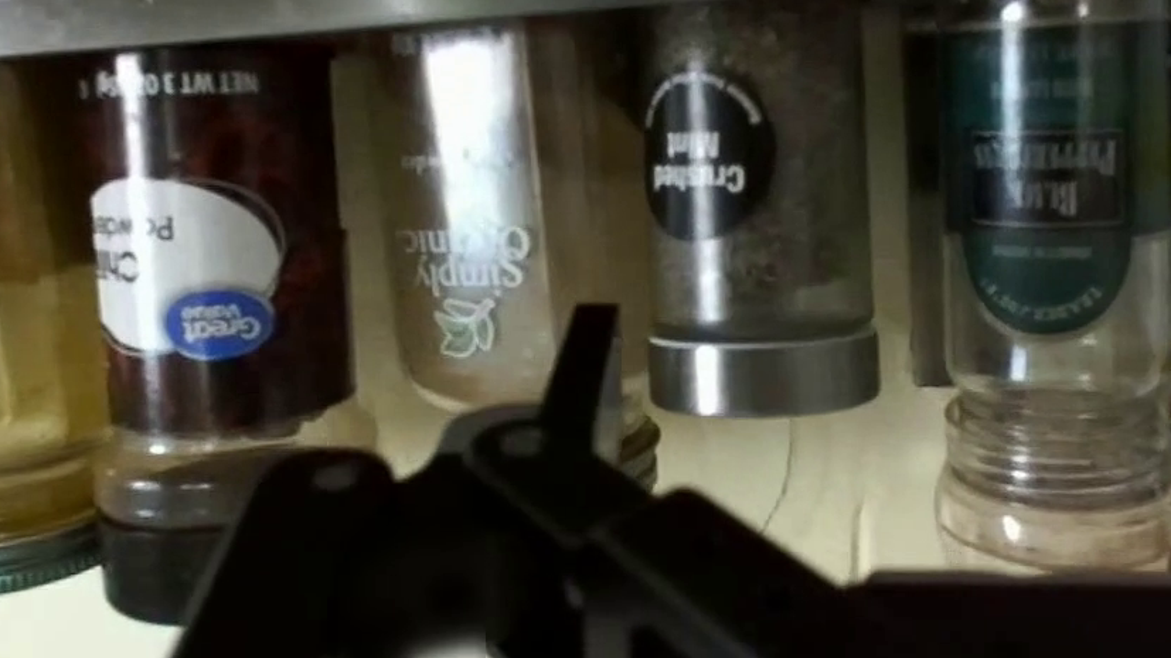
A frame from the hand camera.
> Quick one: is the dark green label under 2 centimeters wide? Answer in JSON.
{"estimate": false}
> If you measured the dark green label with a tape, what would you get along its longest side, in centimetres? Roughly is fine. Answer in JSON.
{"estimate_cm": 6}
> How far does the dark green label lie from the point of view of this shot, in centimetres? Roughly is fine. Answer in JSON.
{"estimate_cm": 18}
